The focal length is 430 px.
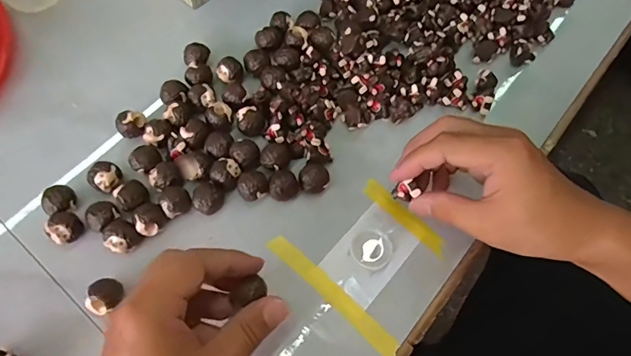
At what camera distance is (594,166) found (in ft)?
3.874

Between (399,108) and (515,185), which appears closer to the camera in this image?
(515,185)

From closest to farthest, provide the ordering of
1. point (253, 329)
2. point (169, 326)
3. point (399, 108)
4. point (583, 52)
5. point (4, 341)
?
1. point (169, 326)
2. point (253, 329)
3. point (4, 341)
4. point (399, 108)
5. point (583, 52)

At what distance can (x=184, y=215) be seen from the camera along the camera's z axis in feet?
1.149

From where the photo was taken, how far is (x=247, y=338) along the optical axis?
0.255m

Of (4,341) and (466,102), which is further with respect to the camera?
(466,102)

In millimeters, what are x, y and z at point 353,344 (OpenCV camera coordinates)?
(28, 123, 318)

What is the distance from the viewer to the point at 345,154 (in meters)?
0.383

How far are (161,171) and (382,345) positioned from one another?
219 millimetres

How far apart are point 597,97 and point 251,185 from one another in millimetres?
1247

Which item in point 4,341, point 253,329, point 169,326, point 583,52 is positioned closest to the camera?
point 169,326

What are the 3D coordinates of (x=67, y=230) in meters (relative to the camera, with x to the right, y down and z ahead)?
(-0.191, 0.041, 0.332)

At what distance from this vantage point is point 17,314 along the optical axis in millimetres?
321

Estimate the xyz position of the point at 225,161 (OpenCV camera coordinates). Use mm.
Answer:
(-75, -14, 358)

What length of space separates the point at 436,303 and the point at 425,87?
0.193 metres

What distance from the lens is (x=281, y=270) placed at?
338mm

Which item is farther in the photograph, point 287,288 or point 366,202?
point 366,202

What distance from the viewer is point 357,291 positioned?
0.334 m

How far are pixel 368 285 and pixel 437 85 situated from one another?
0.193 metres

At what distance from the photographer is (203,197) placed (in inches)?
13.52

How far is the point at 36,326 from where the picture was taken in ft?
1.035

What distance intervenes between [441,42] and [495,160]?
0.177 meters

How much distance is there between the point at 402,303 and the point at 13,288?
300 millimetres
